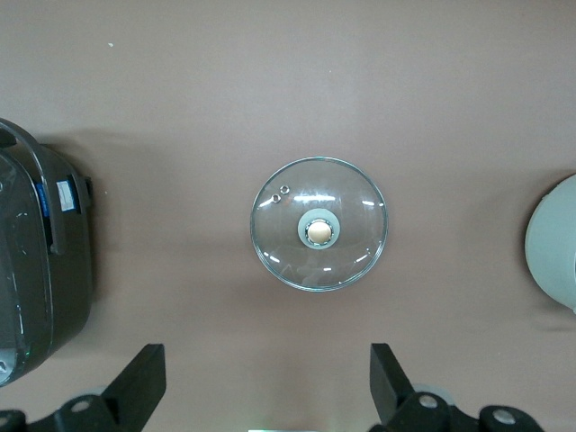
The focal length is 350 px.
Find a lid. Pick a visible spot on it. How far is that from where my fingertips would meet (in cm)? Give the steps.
Where the fingertips would meet: pixel (268, 351), depth ≈ 16.4 cm
Lid: pixel (319, 220), depth ≈ 59.4 cm
Forward = object depth - fingertip depth = 59.4 - 16.4 = 43.0 cm
Right of the fingertips ≈ 5.8 cm
Down from the fingertips ≈ -6.0 cm
Distance = √(forward² + right² + down²) = √(43.0² + 5.8² + (-6.0)²) = 43.8 cm
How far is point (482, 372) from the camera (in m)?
0.65
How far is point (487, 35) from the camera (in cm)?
54.7
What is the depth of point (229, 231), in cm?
61.9
